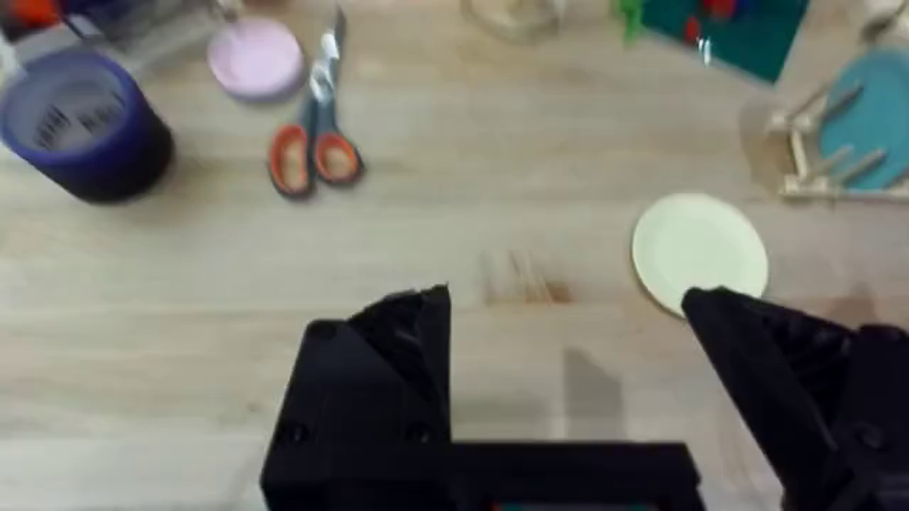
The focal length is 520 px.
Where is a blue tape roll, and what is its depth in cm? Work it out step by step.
Location: (78, 121)
Edges: (48, 178), (128, 73)
Apparent span = √((128 - 48)² + (178 - 73)²) = 132 px
Real span ≈ 9.7 cm
Depth = focal length · real span / apparent span = 520 · 9.7 / 132 = 38.2 cm
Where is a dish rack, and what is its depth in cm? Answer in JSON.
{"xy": [823, 149], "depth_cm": 47.7}
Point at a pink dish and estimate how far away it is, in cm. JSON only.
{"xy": [256, 60], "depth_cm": 47.8}
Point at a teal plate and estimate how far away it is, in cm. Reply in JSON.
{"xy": [868, 97], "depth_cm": 42.2}
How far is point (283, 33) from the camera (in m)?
0.485
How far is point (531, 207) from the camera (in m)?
0.451
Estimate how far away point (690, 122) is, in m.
0.491
